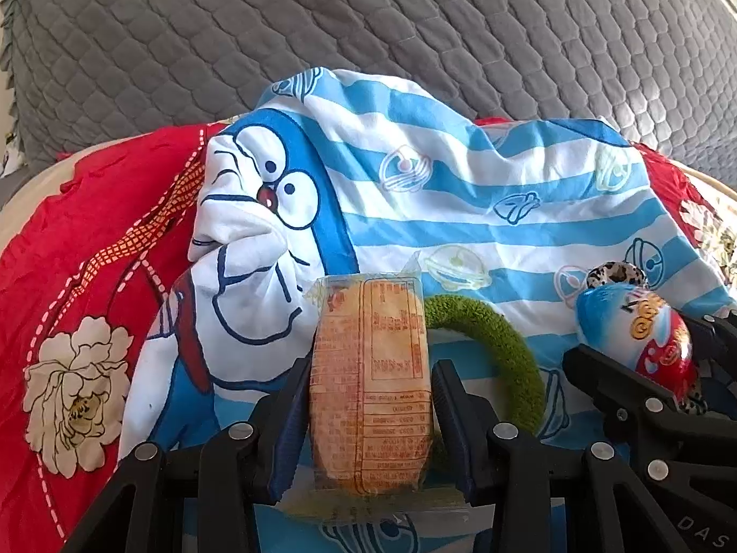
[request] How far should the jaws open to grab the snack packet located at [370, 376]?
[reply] 0.038 m.
